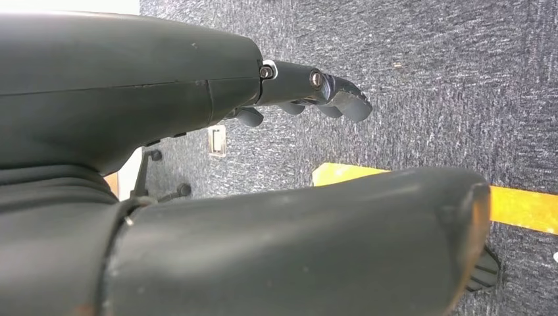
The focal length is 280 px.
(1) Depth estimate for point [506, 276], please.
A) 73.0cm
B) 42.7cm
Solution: B) 42.7cm
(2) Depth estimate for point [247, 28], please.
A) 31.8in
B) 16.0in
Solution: A) 31.8in
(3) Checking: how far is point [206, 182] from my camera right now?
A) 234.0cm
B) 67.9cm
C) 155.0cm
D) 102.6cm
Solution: D) 102.6cm
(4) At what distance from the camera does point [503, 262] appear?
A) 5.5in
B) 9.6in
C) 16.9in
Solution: C) 16.9in
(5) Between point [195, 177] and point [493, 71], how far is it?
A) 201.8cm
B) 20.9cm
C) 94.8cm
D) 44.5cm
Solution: C) 94.8cm
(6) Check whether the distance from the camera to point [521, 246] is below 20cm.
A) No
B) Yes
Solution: A) No
